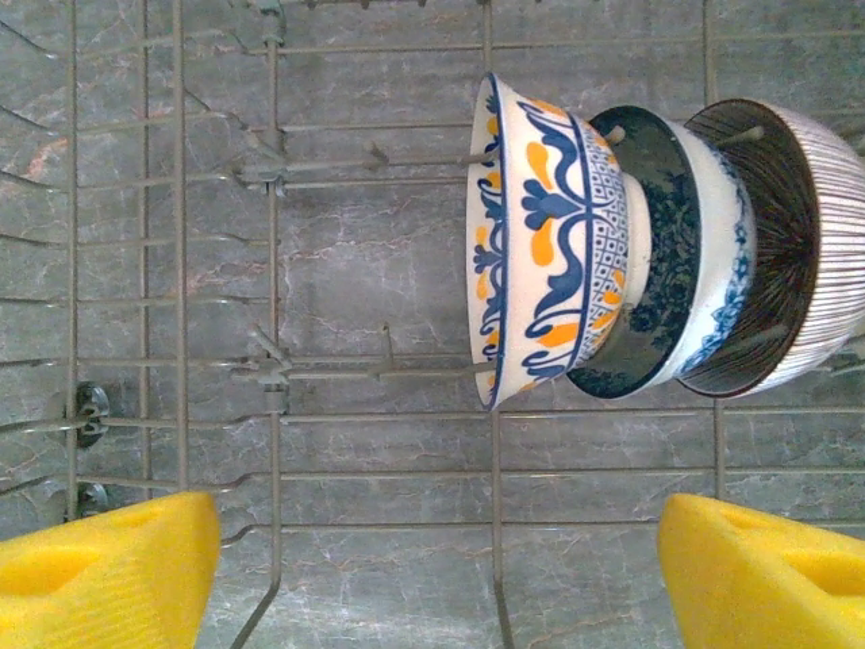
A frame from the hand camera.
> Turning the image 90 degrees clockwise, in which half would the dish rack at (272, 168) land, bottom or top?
Top.
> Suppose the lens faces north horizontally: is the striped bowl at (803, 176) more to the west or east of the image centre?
East.
